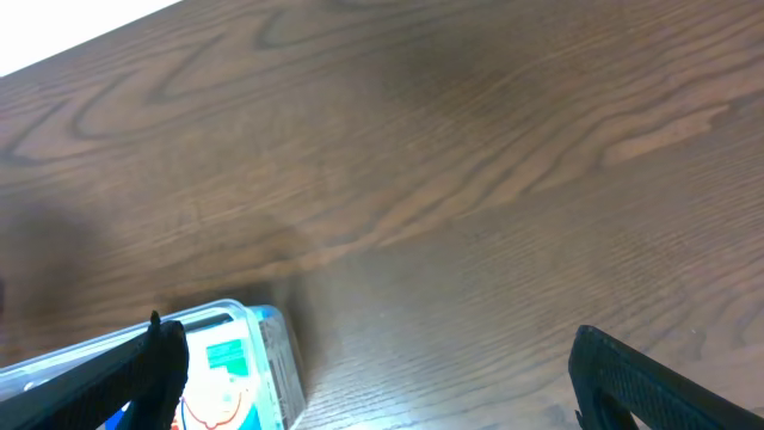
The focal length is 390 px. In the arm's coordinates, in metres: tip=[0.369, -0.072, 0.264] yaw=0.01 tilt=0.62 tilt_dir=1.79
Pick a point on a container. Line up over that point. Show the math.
Container: at (242, 393)
Going straight down, the gripper lands at: (423, 302)
Error right in the image ≈ -0.152 m
Error up in the image ≈ -0.076 m
Image right, in the arm's axes = (cos(yaw), sin(yaw)) = (cos(0.01), sin(0.01)) = (1.000, 0.010)
Image up, in the arm's axes = (-sin(yaw), cos(yaw)) = (-0.010, 1.000)
Move = error right × image right + error up × image up = -0.152 × (1.000, 0.010) + (-0.076) × (-0.010, 1.000) = (-0.151, -0.078) m
Goal = tip + move = (0.369, -0.072) + (-0.151, -0.078) = (0.218, -0.150) m
Distance to move = √((-0.151)² + (-0.078)²) = 0.170 m
Lined up to begin with (within 0.02 m)? 0.170 ≥ 0.02, so no
